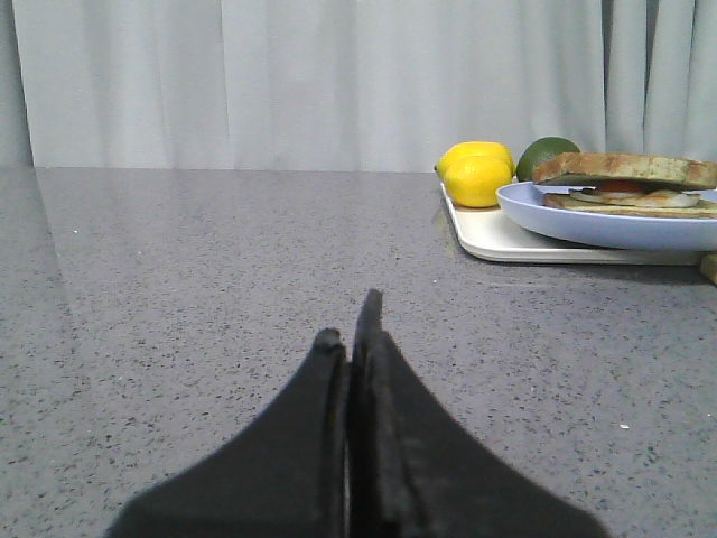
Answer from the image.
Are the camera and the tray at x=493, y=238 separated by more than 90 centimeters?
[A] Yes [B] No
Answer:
[B]
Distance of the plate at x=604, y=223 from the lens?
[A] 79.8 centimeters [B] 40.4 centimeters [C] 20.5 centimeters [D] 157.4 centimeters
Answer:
[B]
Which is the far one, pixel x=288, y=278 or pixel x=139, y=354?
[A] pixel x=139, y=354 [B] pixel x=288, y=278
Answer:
[B]
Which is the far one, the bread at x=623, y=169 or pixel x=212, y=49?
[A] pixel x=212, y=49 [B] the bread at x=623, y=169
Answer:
[A]
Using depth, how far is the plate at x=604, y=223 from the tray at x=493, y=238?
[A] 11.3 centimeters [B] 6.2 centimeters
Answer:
[A]
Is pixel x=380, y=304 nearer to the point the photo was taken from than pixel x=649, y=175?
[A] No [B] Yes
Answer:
[B]
